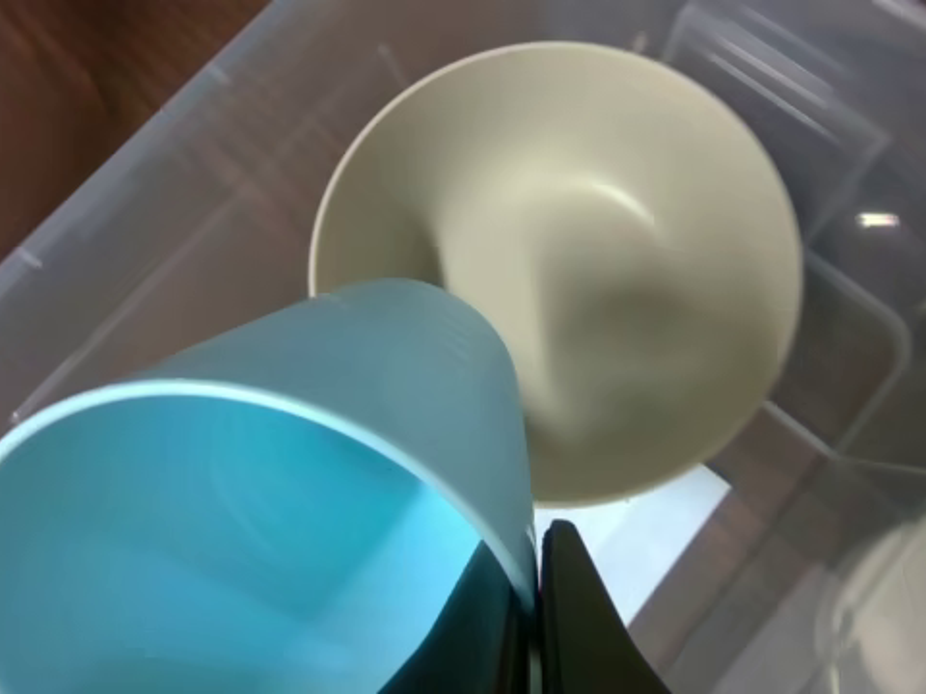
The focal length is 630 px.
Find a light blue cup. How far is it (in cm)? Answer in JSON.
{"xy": [218, 527], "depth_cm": 12.8}
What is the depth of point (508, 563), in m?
0.08
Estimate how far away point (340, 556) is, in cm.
14.5
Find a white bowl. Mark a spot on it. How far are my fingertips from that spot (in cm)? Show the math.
Where the fingertips would meet: pixel (523, 574), depth ≈ 9.5 cm
White bowl: pixel (554, 184), depth ≈ 27.7 cm
Ahead = object depth − fingertip depth = 27.7 − 9.5 = 18.2 cm
Right of the fingertips ≈ 1.3 cm
Down from the fingertips ≈ -10.6 cm
Distance = √(ahead² + right² + down²) = √(18.2² + 1.3² + (-10.6)²) = 21.1 cm
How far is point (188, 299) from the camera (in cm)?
32.6
